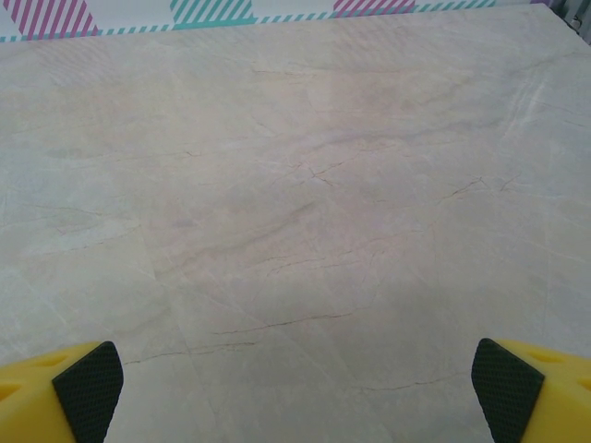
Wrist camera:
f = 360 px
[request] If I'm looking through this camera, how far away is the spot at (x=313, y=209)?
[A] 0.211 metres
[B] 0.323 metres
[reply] [A] 0.211 metres
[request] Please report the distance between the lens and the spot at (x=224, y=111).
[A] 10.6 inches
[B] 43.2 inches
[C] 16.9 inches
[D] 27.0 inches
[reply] [A] 10.6 inches
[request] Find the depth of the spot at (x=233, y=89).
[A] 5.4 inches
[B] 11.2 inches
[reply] [B] 11.2 inches
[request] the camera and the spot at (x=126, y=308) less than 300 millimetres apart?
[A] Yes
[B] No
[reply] [A] Yes
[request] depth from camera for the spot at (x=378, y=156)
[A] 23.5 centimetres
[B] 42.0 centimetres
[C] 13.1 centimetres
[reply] [A] 23.5 centimetres
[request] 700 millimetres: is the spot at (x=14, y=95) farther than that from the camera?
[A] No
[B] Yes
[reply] [A] No
